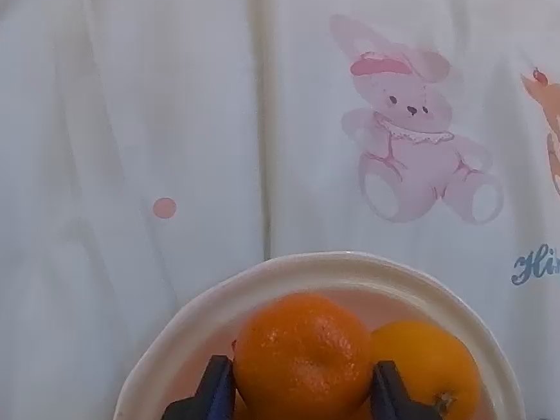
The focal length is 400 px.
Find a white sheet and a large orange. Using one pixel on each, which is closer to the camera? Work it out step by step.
White sheet: at (85, 44), depth ~ 16.9 cm
Large orange: at (303, 366), depth ~ 10.2 cm
Depths: 10.2 < 16.9
Answer: large orange
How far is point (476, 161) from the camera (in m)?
0.232
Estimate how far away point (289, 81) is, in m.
0.203
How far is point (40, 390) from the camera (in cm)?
12.9
